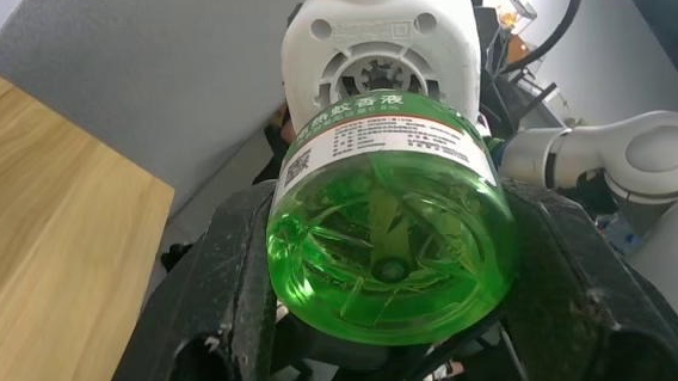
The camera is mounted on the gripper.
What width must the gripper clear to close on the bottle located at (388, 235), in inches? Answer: about 1.6 inches
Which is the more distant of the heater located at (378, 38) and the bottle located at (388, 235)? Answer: the heater
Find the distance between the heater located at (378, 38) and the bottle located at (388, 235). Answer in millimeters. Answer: about 52 millimeters
